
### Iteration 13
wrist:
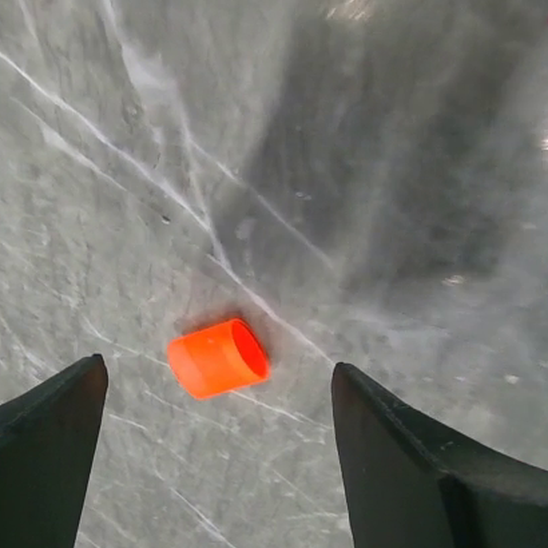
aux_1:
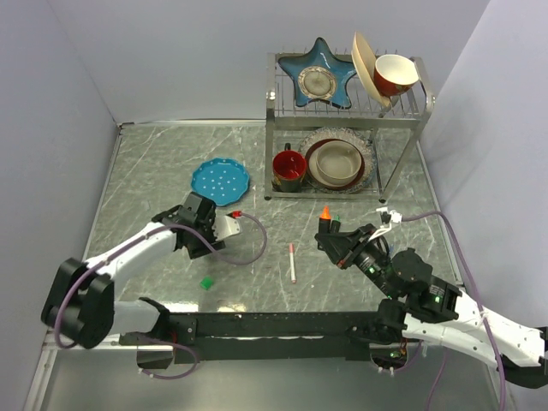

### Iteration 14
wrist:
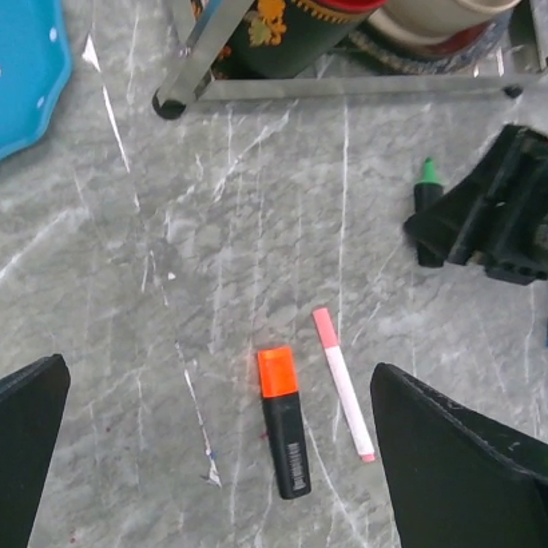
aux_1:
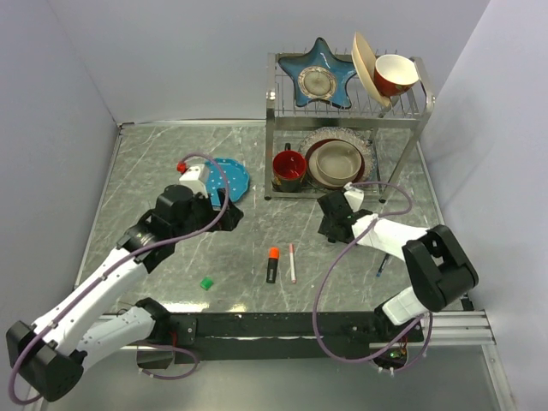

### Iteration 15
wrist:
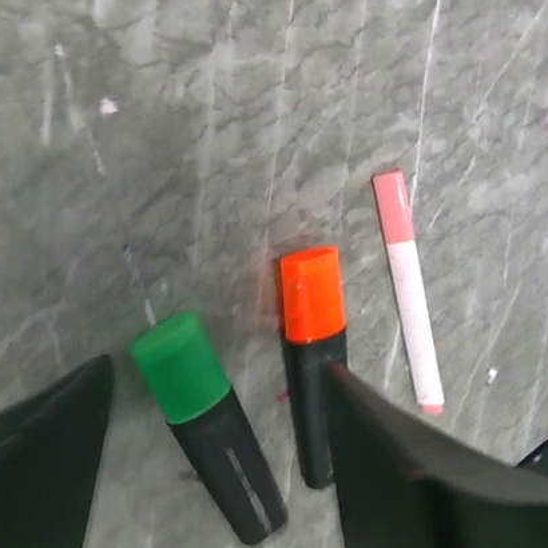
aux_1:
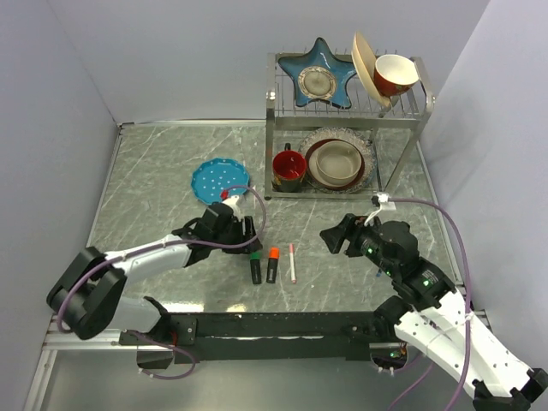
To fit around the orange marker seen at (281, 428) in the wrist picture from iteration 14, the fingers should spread 2.6 cm.
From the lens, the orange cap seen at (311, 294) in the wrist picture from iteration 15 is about 19.9 cm away.
